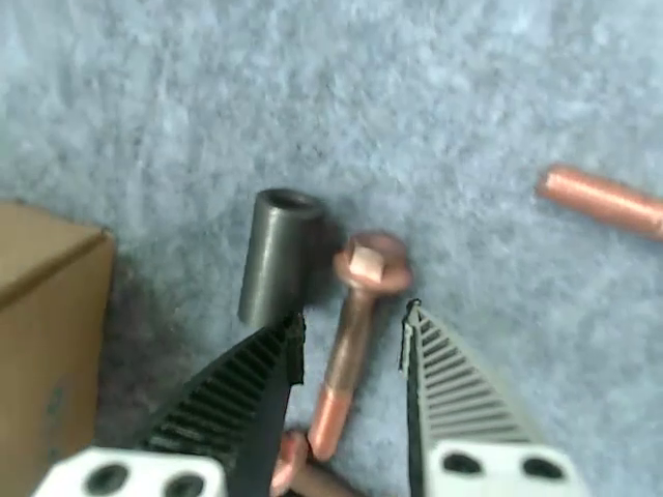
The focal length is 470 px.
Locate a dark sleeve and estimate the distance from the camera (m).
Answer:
[278,257], 0.114 m

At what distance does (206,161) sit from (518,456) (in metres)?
0.095

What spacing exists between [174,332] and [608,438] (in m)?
0.136

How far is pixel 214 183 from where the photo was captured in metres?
0.122

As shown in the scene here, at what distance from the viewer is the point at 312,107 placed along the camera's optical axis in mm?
114

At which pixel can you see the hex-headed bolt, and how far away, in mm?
(350,346), 126 mm

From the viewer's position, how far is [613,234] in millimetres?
121

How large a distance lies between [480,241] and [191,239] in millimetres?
78

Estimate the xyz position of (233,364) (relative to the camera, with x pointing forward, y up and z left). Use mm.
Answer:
(105, -26, 22)

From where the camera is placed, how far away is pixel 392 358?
13.8cm

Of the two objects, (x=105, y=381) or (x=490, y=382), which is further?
(x=105, y=381)

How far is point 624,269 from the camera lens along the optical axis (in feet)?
0.406

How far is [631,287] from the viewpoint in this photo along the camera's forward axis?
125 millimetres

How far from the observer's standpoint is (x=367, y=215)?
0.123 meters

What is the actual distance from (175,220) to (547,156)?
96 mm

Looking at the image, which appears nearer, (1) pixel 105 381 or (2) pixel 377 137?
(2) pixel 377 137

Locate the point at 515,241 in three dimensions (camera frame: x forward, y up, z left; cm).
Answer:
(12.3, 0.2, -4.8)

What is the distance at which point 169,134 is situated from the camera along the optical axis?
11.8cm
